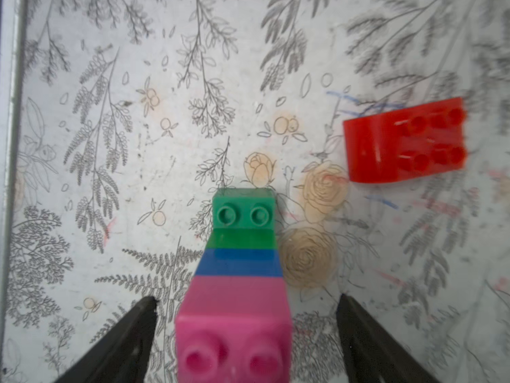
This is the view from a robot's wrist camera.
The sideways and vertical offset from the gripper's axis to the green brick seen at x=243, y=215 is 0.2 cm left and 2.3 cm up.
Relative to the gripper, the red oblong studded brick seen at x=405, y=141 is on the right.
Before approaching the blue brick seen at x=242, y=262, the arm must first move 0.2 cm left and 2.3 cm up.
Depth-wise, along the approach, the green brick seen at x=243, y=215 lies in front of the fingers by 3.1 cm.
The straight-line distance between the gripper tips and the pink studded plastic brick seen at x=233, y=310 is 3.6 cm.
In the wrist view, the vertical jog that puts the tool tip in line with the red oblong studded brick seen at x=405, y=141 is 5.4 cm up.
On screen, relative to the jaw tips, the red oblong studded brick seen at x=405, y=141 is higher.
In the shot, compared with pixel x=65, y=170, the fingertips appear lower.
